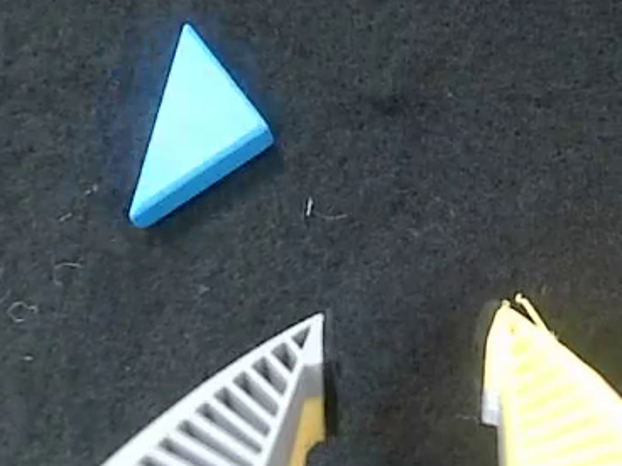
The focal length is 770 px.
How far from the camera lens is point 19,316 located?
0.526ft

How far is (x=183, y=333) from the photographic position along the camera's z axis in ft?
0.505

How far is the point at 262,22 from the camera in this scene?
0.589 ft

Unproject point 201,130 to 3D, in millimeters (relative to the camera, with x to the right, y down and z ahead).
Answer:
(-23, -22, 168)

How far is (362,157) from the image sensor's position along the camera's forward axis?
16.4cm

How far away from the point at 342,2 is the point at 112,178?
0.066 meters

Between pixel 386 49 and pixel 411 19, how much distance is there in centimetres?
1.0

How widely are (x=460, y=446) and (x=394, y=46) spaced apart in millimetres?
89

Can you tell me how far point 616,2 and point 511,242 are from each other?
0.067 meters

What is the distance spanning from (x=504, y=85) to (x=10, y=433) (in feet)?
0.402

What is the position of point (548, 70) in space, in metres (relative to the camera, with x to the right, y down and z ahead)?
(0.053, -0.036, 0.167)

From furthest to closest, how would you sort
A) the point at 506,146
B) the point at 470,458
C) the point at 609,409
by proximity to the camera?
the point at 506,146
the point at 470,458
the point at 609,409

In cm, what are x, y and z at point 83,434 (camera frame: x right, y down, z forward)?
(-4.2, 3.8, 15.0)

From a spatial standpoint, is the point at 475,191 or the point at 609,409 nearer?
the point at 609,409

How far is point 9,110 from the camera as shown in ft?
0.589

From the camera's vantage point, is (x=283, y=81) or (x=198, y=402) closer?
(x=198, y=402)

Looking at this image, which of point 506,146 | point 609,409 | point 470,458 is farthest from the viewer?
point 506,146

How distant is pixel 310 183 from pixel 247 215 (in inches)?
0.58

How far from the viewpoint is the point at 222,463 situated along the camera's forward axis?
0.311ft

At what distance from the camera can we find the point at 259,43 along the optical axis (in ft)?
0.583

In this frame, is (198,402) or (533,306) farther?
(533,306)

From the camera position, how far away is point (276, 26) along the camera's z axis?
0.179 m

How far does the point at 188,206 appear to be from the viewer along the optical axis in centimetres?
16.6
